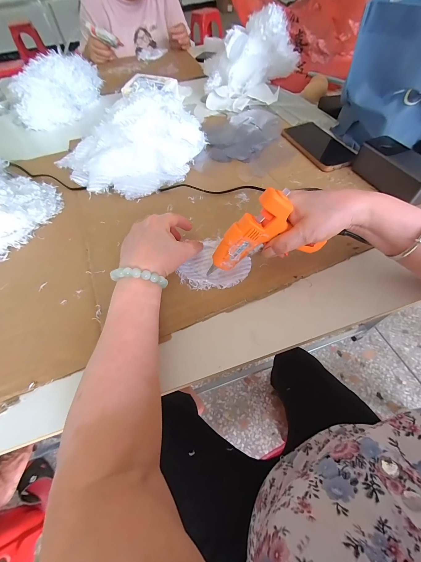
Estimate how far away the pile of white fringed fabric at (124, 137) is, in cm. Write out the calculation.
Edges: (179, 92), (86, 189)
Physical size ≈ 24.9 cm
Apparent size = sqrt((179 - 86)^2 + (189 - 92)^2) = 134 px
Focal length ≈ 240 px
Depth = focal length * physical size / apparent size = 240 * 24.9 / 134 = 44.6 cm
